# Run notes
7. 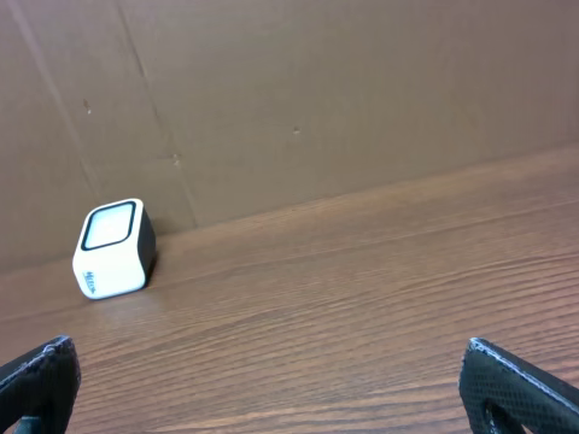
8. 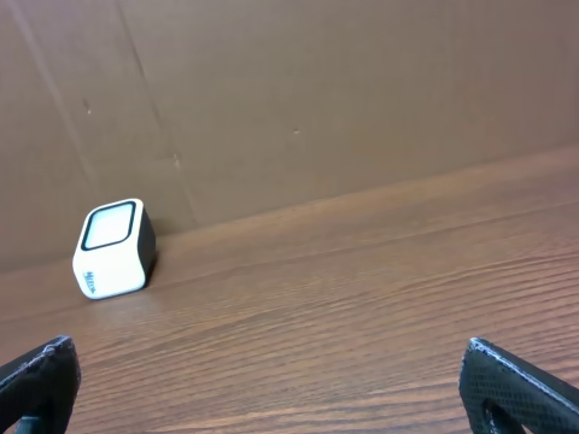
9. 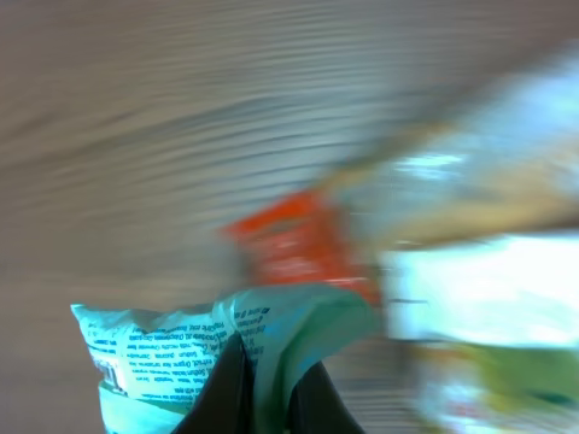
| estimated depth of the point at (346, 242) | 254 mm |
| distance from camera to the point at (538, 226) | 231 mm |
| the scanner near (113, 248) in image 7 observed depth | 492 mm |
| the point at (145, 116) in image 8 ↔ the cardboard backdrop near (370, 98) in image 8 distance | 337 mm |
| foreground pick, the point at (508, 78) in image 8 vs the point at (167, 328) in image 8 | the point at (167, 328) in image 8 |
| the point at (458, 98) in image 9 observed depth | 244 mm |
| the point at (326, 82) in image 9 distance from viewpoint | 252 mm |
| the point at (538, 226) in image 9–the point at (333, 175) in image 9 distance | 122 mm |
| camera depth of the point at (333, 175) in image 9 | 257 mm |
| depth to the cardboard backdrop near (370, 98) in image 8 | 577 mm |
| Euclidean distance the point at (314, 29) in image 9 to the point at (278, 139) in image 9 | 73 mm |
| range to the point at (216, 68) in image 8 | 552 mm |
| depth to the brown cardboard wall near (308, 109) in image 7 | 581 mm |
